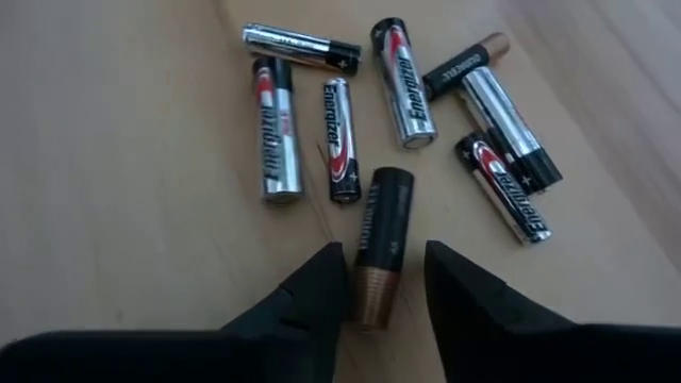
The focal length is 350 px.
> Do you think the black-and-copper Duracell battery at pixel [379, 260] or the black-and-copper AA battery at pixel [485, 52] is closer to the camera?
the black-and-copper Duracell battery
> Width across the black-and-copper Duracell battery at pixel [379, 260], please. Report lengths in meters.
0.013 meters
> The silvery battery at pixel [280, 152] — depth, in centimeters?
10.7 centimeters
